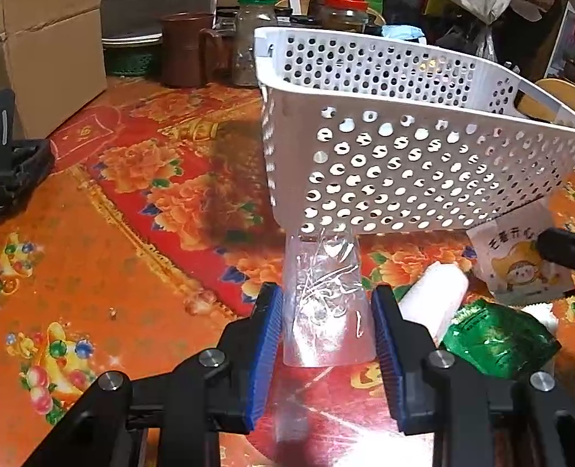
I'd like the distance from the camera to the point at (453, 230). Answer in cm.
27.9

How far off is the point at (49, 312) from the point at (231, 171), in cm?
20.5

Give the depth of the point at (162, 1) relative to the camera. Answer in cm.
43.2

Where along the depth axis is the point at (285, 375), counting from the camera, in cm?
18.2

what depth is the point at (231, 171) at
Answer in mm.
318

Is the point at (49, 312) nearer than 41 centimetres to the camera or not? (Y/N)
Y

